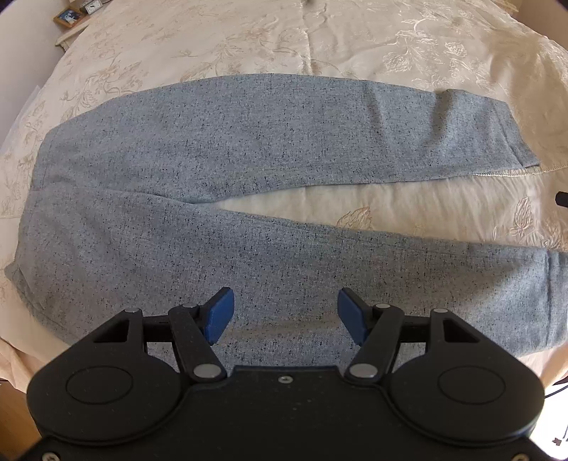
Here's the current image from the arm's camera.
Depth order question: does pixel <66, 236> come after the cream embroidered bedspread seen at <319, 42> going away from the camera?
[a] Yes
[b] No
[b] No
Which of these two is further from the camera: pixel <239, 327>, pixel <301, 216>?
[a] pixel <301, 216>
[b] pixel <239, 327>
[a] pixel <301, 216>
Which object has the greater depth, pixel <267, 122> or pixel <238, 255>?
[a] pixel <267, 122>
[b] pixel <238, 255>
[a] pixel <267, 122>
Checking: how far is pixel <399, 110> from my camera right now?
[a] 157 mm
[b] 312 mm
[b] 312 mm
